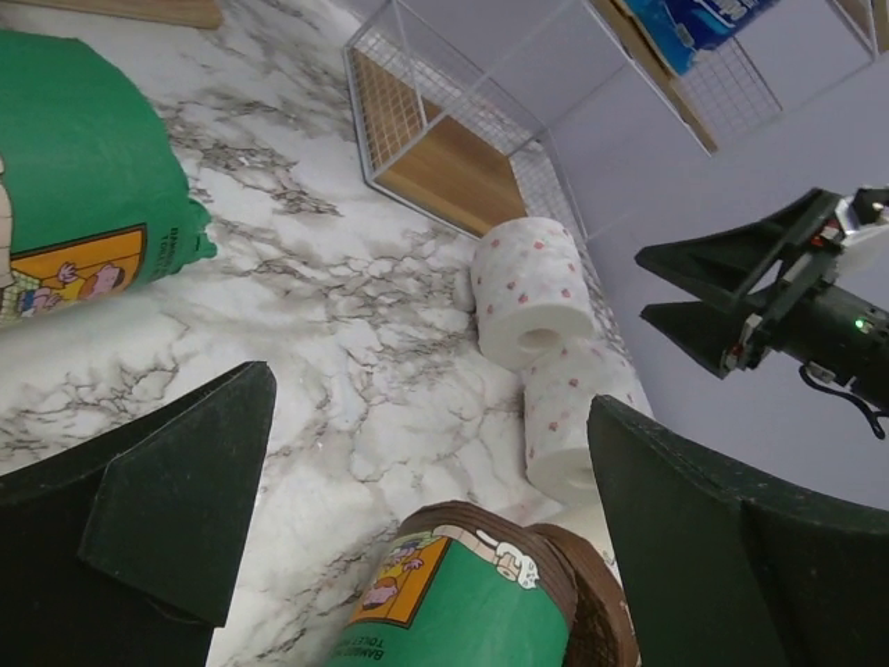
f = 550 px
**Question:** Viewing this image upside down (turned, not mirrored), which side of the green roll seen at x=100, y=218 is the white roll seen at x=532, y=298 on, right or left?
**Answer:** Left.

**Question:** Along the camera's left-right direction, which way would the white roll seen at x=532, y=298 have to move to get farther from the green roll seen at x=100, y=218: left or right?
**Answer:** Right.

